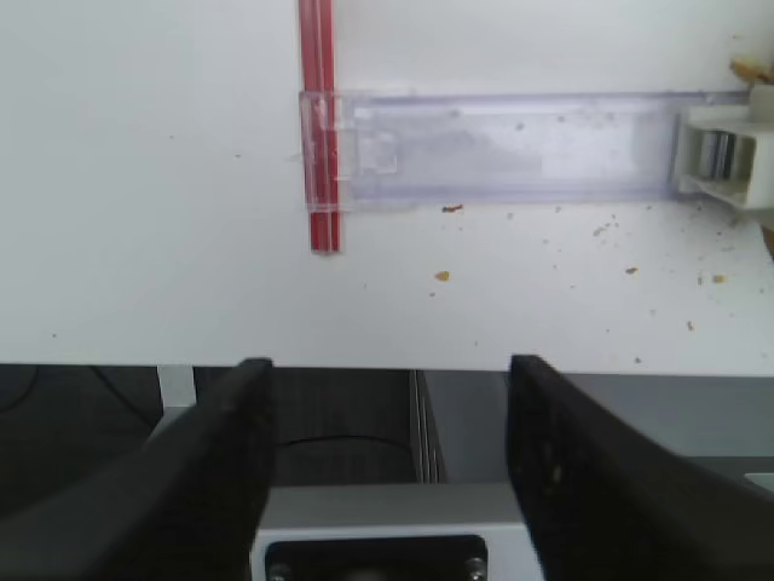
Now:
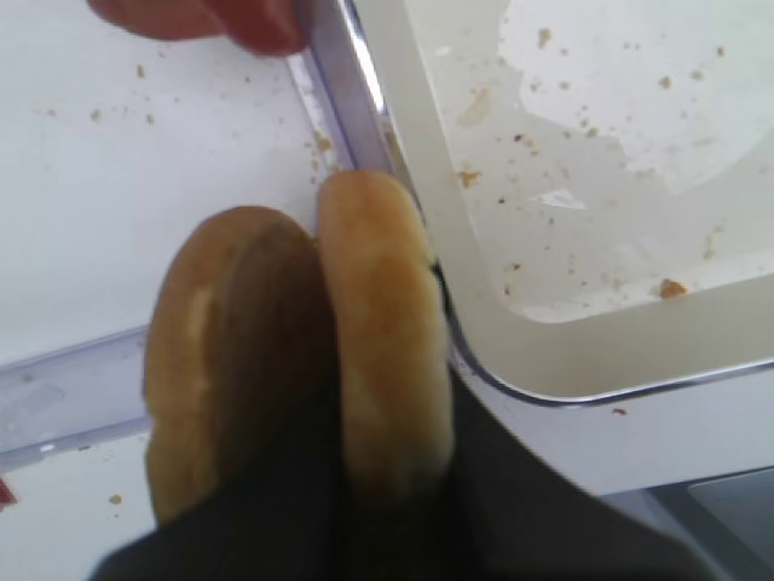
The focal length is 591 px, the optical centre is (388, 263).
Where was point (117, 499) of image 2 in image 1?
[445, 275]
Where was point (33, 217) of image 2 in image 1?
out of view
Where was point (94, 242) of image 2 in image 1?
out of view
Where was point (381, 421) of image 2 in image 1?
out of view
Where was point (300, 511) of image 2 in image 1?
on the gripper
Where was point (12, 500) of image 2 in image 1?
[339, 250]
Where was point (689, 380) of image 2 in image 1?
out of view
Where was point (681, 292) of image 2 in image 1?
out of view
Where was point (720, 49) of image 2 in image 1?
out of view
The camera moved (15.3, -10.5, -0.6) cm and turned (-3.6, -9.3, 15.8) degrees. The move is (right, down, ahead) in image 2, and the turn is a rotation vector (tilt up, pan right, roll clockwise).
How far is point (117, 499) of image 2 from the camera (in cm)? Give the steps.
In image 1: (445, 275)
Lens distortion: small
Corrected for the turn = (445, 275) rotated by (3.6, 9.3, -15.8) degrees = (539, 208)
Parallax in x = 539 - 117 = 422 px
Pixels from centre = 539 - 388 = 151 px
Depth = (focal length * move right - pixels from centre * move ahead) / parallax = (591 * 15.3 - 151 * (-0.6)) / 422 = (9042.3 - (-90.6)) / 422 = 9132.9 / 422 = 21.6 cm
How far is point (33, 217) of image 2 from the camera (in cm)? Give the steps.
In image 1: out of view, so can't triangulate
Estimated depth: about 17.1 cm
